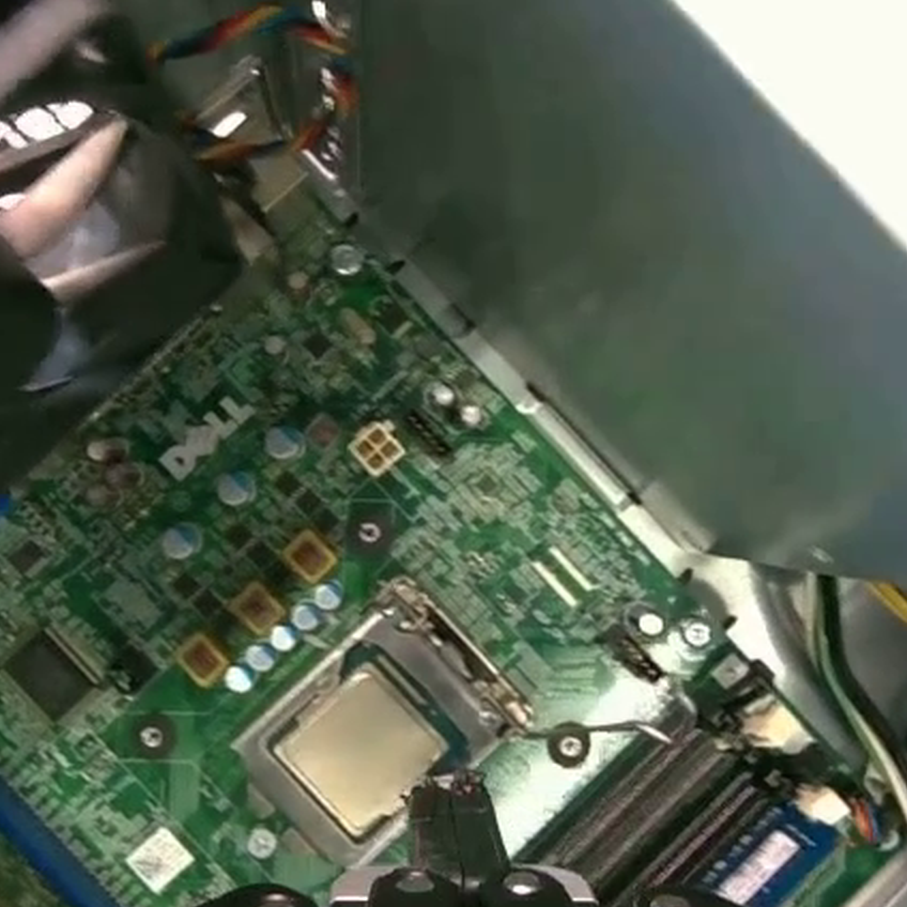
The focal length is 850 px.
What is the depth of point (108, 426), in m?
0.217
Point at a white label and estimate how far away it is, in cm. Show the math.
Location: (159, 861)
Edge pixels: (139, 878), (178, 842)
Size in pixels = √((178 - 139)² + (878 - 842)²) = 53 px
Actual size ≈ 1.3 cm
Distance from the camera = focal length · actual size / size in pixels = 850 · 1.3 / 53 = 20.8 cm
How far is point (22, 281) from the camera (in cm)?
11.8
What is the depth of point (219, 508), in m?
0.217
